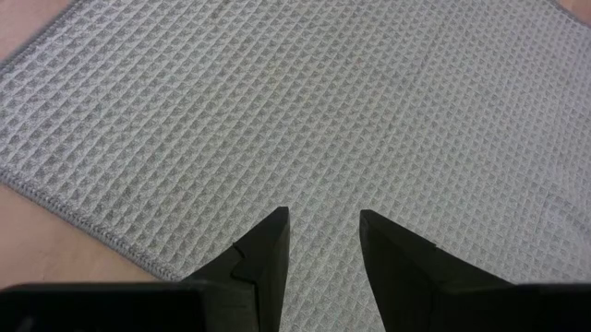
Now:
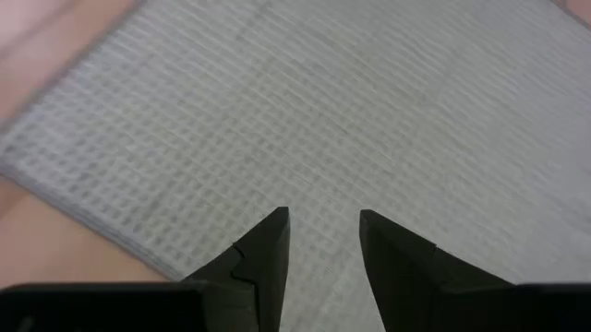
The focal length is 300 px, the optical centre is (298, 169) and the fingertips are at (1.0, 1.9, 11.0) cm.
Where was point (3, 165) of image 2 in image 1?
out of view
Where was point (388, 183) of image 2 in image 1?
[368, 168]
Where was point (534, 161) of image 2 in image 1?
[511, 145]
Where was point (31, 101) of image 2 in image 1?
out of view
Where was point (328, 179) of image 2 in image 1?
[308, 164]
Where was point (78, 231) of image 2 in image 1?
[44, 218]
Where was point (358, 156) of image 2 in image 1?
[338, 140]
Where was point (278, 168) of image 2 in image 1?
[256, 153]
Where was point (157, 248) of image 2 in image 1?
[131, 237]
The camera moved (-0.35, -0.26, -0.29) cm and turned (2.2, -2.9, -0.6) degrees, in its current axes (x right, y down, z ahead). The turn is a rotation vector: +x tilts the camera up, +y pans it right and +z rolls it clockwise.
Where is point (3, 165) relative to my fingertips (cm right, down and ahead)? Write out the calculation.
Match in image 1: out of view, so can't triangulate
Depth: about 15.4 cm
Right of the camera: about -15.3 cm
Down from the camera: about -0.2 cm
From the fingertips = (right, down, depth) - fingertips = (-15.3, -0.2, 15.4) - (1.0, 1.9, 11.0) = (-16.3, -2.1, 4.4) cm
If I closed now, would that point be between the fingertips? no
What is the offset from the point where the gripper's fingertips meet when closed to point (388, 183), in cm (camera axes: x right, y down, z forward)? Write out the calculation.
Match in image 1: (368, 168)
Lens distortion: small
Without the rotation = (368, 168) rotated by (-2.2, 2.9, 0.6) degrees = (384, 180)
Disparity in x = 384 - 388 = -4 px, too small to triangulate
Depth: about 18.9 cm
Right of the camera = (x - centre x) * depth / focal length = (388 - 298) * 18.9 / 300 = 5.7 cm
Down from the camera = (y - centre y) * depth / focal length = (183 - 169) * 18.9 / 300 = 0.9 cm
From the fingertips = (right, down, depth) - fingertips = (5.7, 0.9, 18.9) - (1.0, 1.9, 11.0) = (4.7, -1.0, 7.9) cm
If I closed now, would that point be between the fingertips? no
